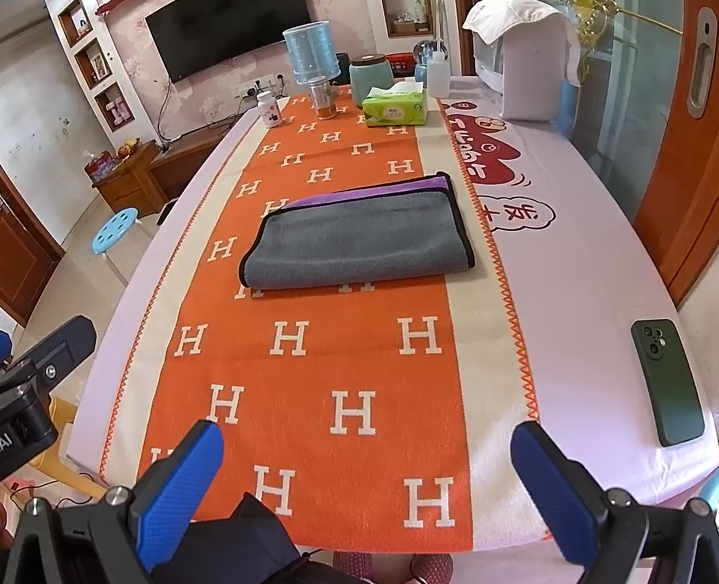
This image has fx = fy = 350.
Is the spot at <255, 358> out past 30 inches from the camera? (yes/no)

No.

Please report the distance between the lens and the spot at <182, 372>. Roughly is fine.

15 inches.

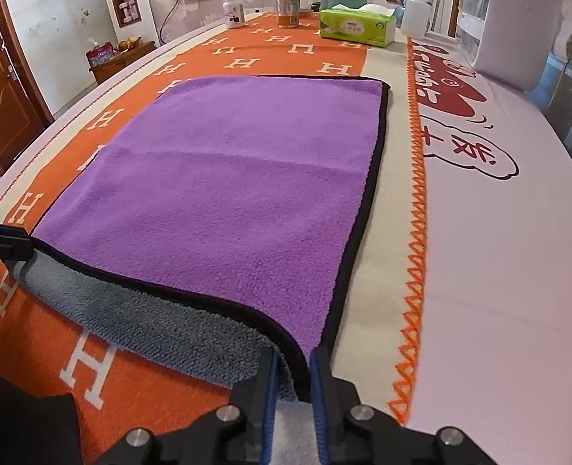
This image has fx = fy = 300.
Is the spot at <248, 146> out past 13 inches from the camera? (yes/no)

No.

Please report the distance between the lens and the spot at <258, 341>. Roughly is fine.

5 inches.

